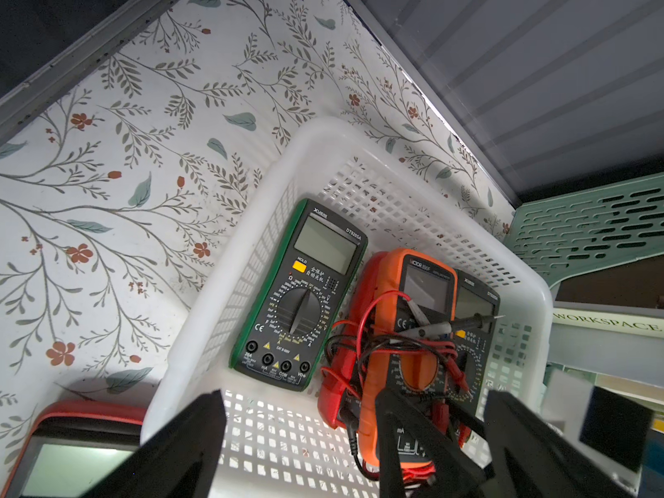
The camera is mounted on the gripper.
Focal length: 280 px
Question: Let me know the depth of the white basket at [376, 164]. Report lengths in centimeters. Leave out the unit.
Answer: 24.9

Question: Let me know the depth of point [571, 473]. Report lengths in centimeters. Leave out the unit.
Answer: 5.7

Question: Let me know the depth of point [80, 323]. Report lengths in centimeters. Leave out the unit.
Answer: 24.4

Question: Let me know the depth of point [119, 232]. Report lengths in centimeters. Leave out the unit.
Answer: 25.8

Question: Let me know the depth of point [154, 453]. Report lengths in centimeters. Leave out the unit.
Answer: 7.2

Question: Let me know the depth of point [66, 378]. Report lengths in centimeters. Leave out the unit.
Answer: 23.9

